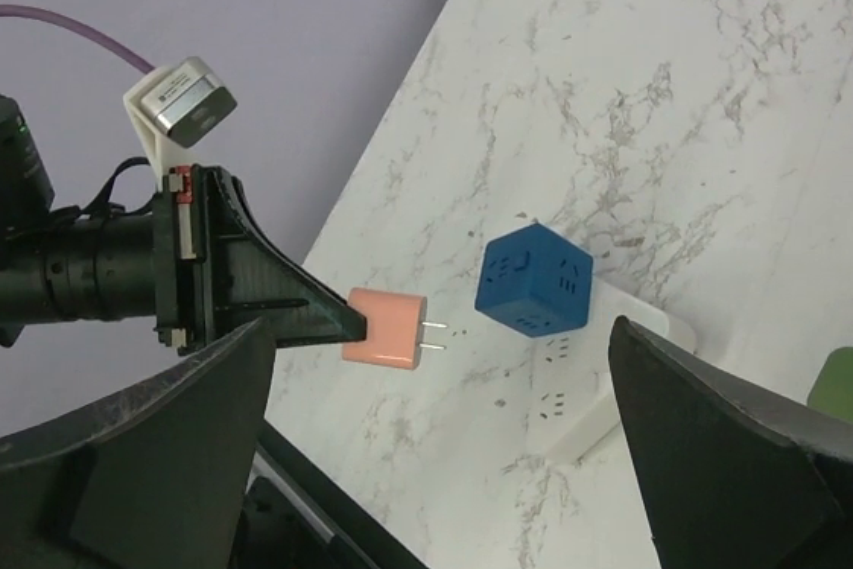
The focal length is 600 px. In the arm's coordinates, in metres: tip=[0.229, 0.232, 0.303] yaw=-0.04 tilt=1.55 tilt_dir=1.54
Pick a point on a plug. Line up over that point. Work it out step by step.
Plug: at (394, 315)
Where the gripper would land: (783, 544)
Offset right in the picture ≈ -0.118 m
Offset up in the picture ≈ 0.106 m
Picture right, in the arm's axes = (cos(yaw), sin(yaw)) = (cos(-0.04), sin(-0.04)) = (0.999, -0.040)
Picture up, in the arm's axes = (-sin(yaw), cos(yaw)) = (0.040, 0.999)
Move = offset right · picture right + offset up · picture up = -0.118 · (0.999, -0.040) + 0.106 · (0.040, 0.999) = (-0.114, 0.111) m
Goal = tip + move = (0.229, 0.232) + (-0.114, 0.111) = (0.115, 0.343) m
Distance to move = √((-0.114)² + 0.111²) = 0.159 m
Lined up already (within 0.02 m)? 0.159 ≥ 0.02, so no
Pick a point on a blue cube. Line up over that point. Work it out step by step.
Blue cube: at (535, 274)
Where the gripper would land: (783, 544)
Offset right in the picture ≈ -0.077 m
Offset up in the picture ≈ 0.166 m
Picture right, in the arm's axes = (cos(yaw), sin(yaw)) = (cos(-0.04), sin(-0.04)) = (0.999, -0.040)
Picture up, in the arm's axes = (-sin(yaw), cos(yaw)) = (0.040, 0.999)
Move = offset right · picture right + offset up · picture up = -0.077 · (0.999, -0.040) + 0.166 · (0.040, 0.999) = (-0.070, 0.169) m
Goal = tip + move = (0.229, 0.232) + (-0.070, 0.169) = (0.159, 0.401) m
Distance to move = √((-0.070)² + 0.169²) = 0.183 m
Lined up already (within 0.02 m)? 0.183 ≥ 0.02, so no
